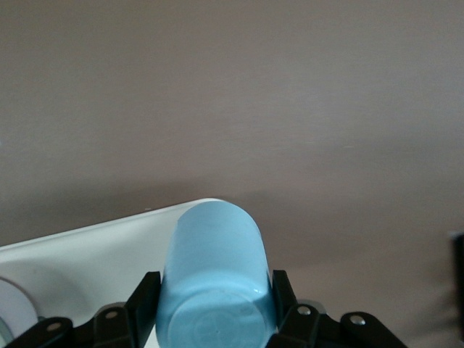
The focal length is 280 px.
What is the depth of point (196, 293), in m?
0.122
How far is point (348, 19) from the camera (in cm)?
26.1
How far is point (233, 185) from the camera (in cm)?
25.8
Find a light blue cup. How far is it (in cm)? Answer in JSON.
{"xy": [216, 304], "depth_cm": 12.2}
